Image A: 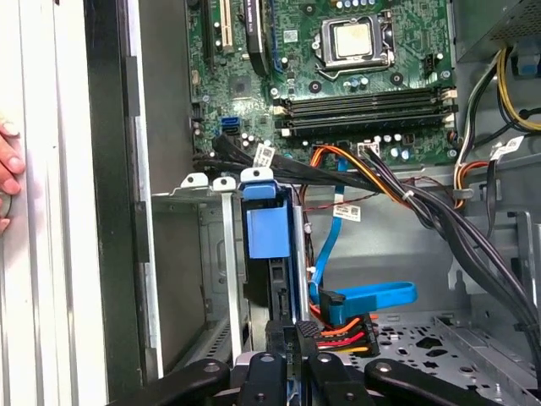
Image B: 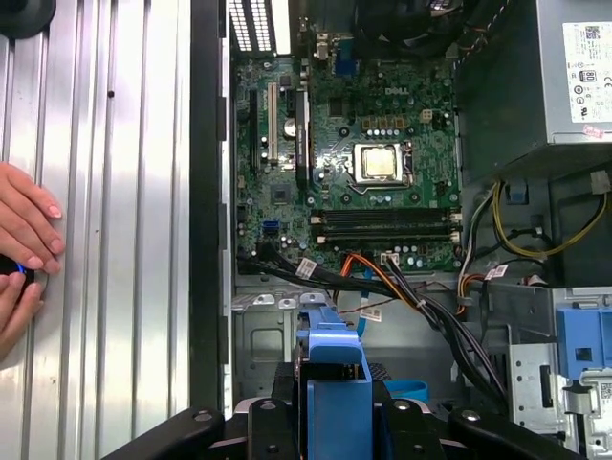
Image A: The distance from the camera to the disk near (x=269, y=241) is 18.0cm.
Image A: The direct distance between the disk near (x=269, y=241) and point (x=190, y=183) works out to 5.3cm.
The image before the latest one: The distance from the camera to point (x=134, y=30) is 17.7cm.
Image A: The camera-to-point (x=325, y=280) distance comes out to 33.6cm.
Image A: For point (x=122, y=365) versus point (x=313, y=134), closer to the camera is point (x=122, y=365).
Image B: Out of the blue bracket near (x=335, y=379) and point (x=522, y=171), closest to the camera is the blue bracket near (x=335, y=379).
